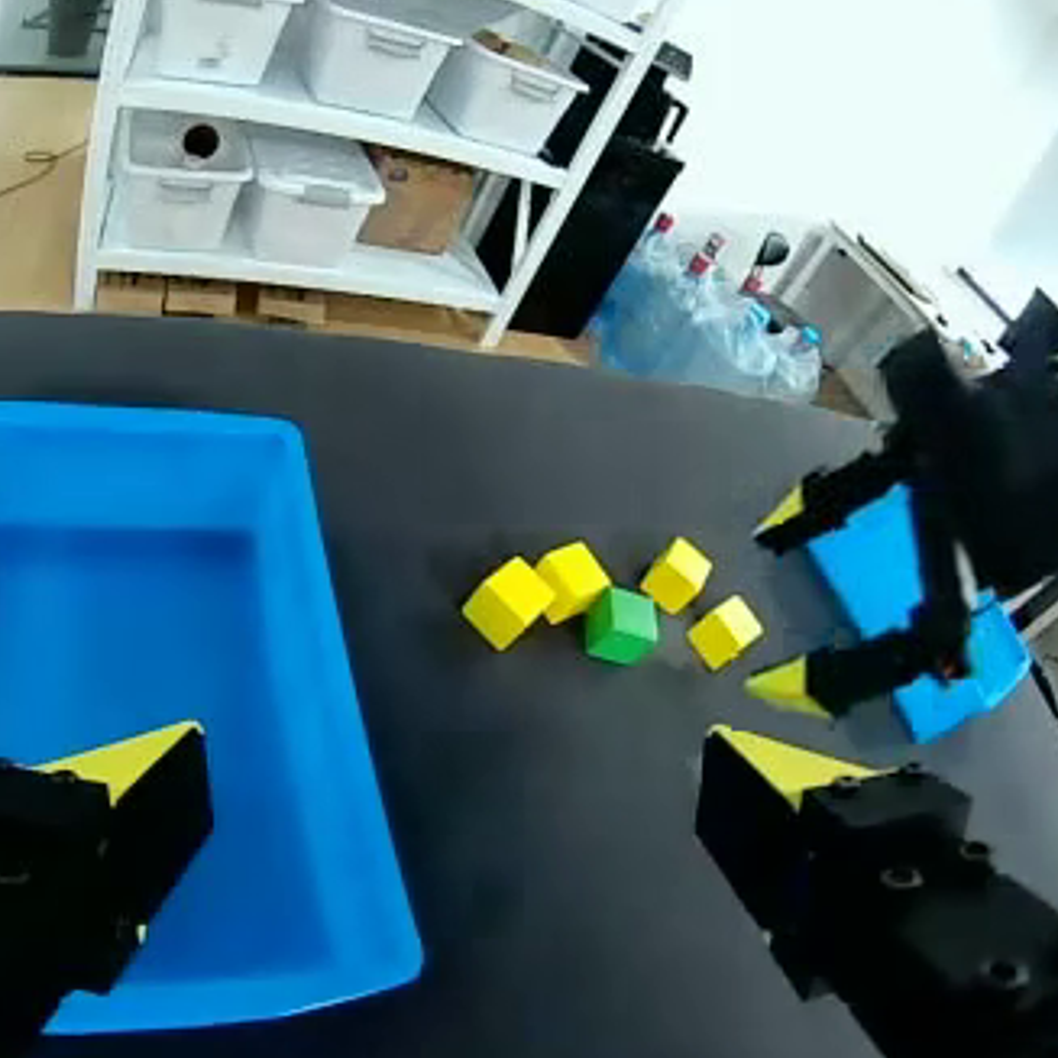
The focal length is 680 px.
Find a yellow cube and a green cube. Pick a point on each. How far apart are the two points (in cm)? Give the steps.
Yellow cube: at (519, 593), depth ≈ 33.5 cm
Green cube: at (626, 619), depth ≈ 35.6 cm
Offset across the image ≈ 6.3 cm
Depth offset = 35.6 - 33.5 = 2.1 cm
Straight-line distance = sqrt(offset across the image^2 + depth offset^2) = sqrt(6.3^2 + 2.1^2) = 6.6 cm
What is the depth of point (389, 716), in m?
0.295
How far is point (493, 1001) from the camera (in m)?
0.219
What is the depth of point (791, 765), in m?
0.094
